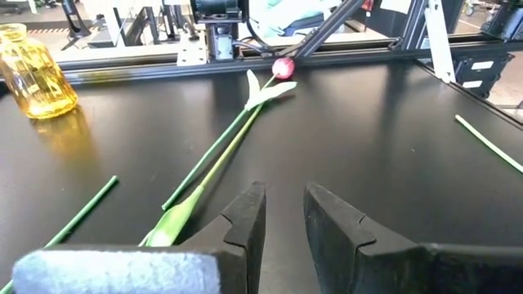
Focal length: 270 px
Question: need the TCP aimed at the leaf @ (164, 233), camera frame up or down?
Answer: down

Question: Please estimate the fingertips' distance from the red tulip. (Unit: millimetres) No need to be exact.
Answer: 364

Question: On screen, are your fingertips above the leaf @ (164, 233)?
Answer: yes

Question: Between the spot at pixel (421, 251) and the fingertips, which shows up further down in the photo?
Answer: the spot at pixel (421, 251)

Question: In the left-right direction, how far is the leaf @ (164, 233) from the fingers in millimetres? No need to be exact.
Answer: 84 to the left

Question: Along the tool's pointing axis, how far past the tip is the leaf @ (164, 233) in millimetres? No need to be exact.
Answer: 66

